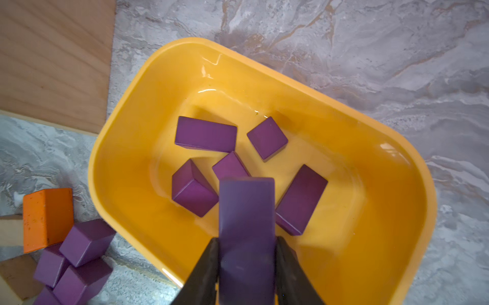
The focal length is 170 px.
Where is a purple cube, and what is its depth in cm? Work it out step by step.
Position in the image: (298, 203)
Opposite edges: (284, 230), (314, 171)
Size in pixels = √((314 − 284)² + (230 − 171)²) = 66 px
Real size ≈ 6.1 cm
Distance from the camera = focal length × real size / size in pixels = 170 × 6.1 / 66 = 15.7 cm
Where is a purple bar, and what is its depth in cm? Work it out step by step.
Position in the image: (202, 135)
Opposite edges: (176, 130), (235, 141)
Size in pixels = √((235 − 176)² + (141 − 130)²) = 60 px
Real size ≈ 6.4 cm
Distance from the camera = focal length × real size / size in pixels = 170 × 6.4 / 60 = 18.1 cm
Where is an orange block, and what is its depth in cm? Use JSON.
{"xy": [48, 204], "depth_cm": 19.6}
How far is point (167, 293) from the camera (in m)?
0.19
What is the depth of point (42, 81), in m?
0.17
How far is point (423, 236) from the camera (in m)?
0.11
